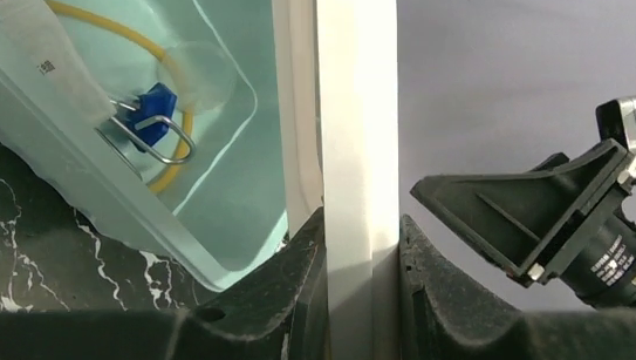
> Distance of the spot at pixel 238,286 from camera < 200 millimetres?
Yes.
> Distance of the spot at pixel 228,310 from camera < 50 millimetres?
No.
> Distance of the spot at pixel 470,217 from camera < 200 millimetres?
No.
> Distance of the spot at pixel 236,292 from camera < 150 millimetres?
Yes.
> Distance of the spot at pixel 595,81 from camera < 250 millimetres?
No.
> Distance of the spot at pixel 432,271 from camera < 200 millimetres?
Yes.
